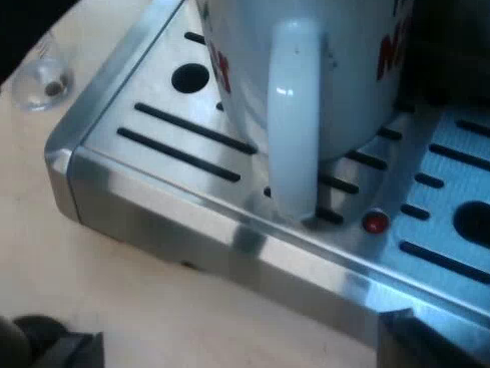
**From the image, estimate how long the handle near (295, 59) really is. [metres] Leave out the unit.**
0.066

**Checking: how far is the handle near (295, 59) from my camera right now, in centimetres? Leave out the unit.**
18.8

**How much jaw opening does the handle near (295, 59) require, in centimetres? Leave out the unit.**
1.6

